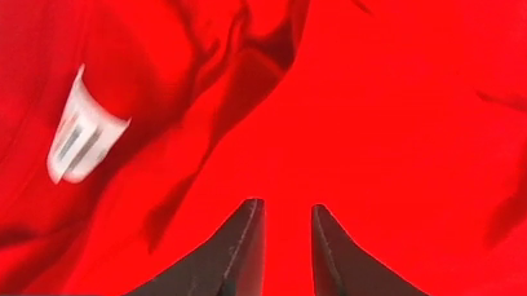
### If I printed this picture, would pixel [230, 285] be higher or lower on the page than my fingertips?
Pixel [230, 285] is lower in the picture.

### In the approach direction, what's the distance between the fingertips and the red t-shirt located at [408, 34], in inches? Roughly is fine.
Something like 3 in.

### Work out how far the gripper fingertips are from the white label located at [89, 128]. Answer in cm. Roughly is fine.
Close to 6 cm.

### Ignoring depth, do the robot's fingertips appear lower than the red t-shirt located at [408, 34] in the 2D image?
Yes.

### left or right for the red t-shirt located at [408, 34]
From what I can see, right.

